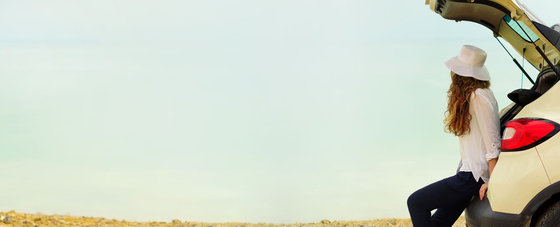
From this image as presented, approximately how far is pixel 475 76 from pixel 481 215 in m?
0.97

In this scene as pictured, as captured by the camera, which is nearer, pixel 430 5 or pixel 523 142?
pixel 523 142

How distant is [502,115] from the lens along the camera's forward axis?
17.6ft

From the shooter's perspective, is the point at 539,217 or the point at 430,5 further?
the point at 430,5

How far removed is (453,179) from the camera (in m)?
5.03

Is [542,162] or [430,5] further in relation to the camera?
[430,5]

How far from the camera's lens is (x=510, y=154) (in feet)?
15.0

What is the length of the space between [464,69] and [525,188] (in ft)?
3.14

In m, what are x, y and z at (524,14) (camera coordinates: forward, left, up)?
(4.76, -1.69, 0.69)

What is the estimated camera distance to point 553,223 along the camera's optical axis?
174 inches

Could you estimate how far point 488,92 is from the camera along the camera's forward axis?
16.0 ft

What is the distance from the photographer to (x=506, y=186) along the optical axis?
178 inches

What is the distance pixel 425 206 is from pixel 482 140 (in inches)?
25.7

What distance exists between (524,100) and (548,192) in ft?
2.41

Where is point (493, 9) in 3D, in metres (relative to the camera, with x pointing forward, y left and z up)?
(5.00, -1.54, 0.76)

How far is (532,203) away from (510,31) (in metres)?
1.47

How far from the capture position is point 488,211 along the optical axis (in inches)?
183

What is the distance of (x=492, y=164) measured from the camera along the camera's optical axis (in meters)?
4.76

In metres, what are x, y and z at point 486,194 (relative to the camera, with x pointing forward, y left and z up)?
(4.81, -1.44, -0.57)

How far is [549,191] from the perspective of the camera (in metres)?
4.40

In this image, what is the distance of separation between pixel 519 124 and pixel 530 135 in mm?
118
